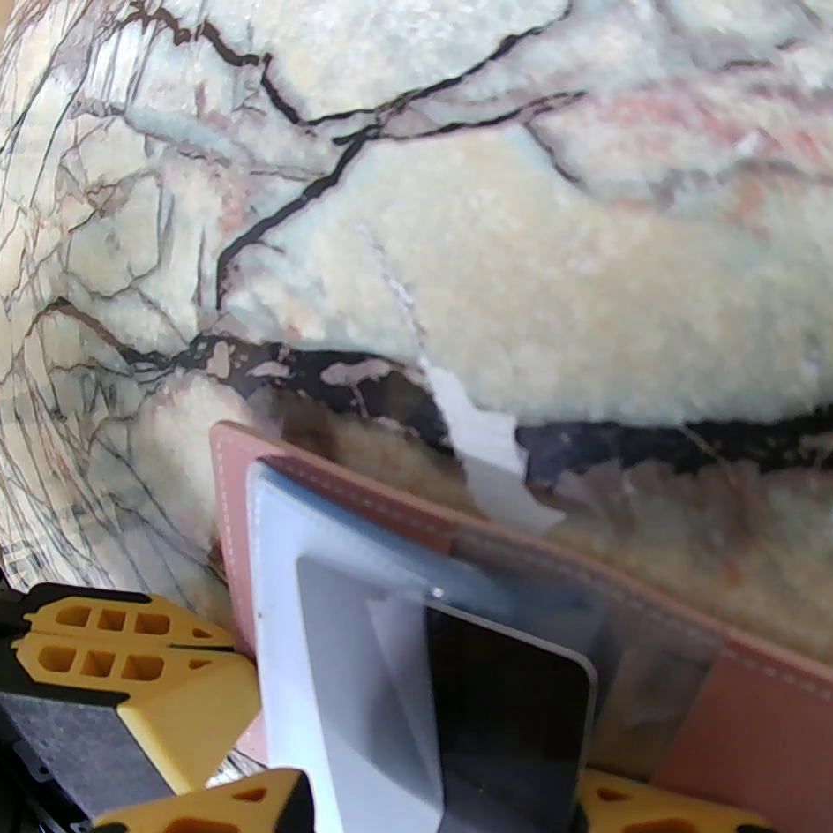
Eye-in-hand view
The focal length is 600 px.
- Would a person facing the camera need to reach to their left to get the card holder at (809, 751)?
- yes
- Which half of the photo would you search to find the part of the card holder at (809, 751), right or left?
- right
